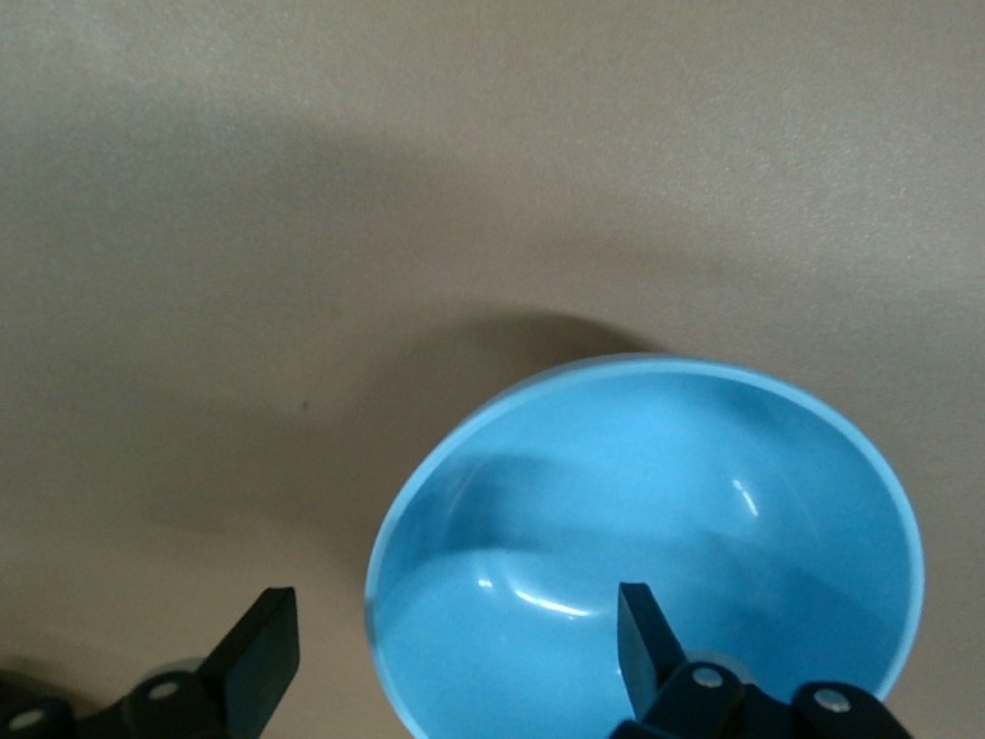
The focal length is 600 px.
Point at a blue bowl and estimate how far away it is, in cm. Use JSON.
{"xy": [699, 481], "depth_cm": 18.4}
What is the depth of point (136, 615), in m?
0.211
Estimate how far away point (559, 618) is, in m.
0.196
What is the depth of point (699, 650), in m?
0.186
